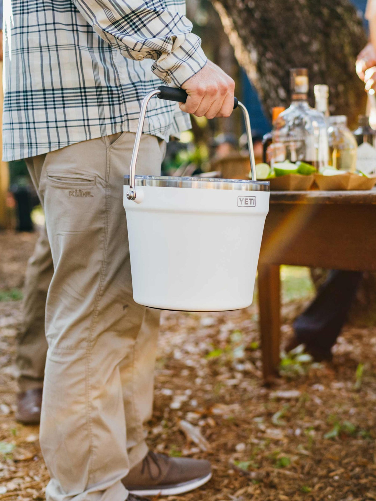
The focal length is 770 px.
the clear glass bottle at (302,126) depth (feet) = 7
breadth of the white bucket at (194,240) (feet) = 1
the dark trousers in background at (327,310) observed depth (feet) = 9
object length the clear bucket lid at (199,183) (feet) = 1
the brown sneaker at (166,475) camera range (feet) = 6
